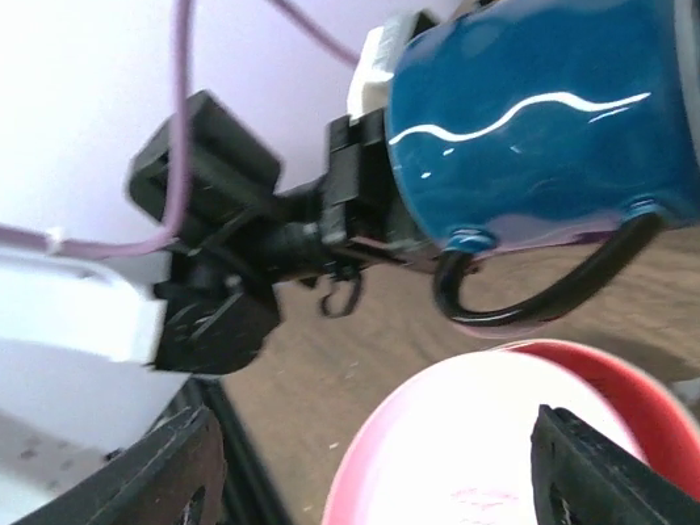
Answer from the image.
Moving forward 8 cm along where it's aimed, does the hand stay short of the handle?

nope

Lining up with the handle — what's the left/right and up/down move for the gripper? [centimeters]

5.8 cm right and 0.6 cm up

